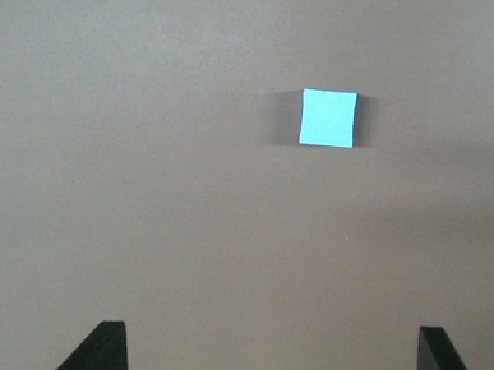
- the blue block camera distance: 22 inches
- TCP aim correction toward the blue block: right 1 inch, then up 3 inches
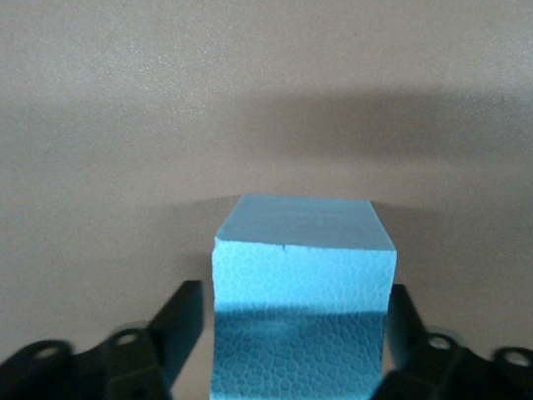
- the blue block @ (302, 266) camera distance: 5 inches
